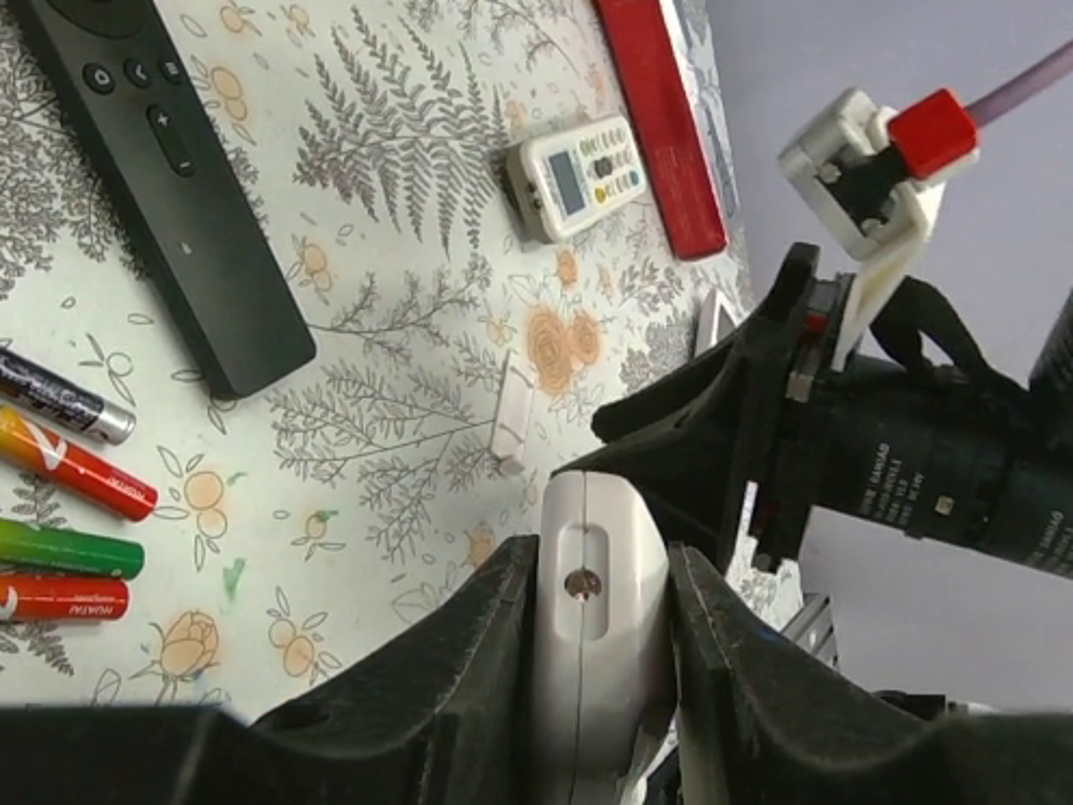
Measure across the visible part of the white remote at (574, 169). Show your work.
Real size ≈ 4.6 cm
Edge pixels: (562, 132), (592, 223)
Size in pixels = √((592 − 562)² + (223 − 132)²) = 96 px
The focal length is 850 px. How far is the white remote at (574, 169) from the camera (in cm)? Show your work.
Depth = focal length × real size / size in pixels = 850 × 4.6 / 96 = 40.7 cm
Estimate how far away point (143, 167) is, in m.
0.23
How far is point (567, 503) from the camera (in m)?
0.13
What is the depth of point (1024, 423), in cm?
26.3
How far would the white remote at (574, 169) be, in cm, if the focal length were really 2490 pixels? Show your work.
Depth = focal length × real size / size in pixels = 2490 × 4.6 / 96 = 119.3 cm
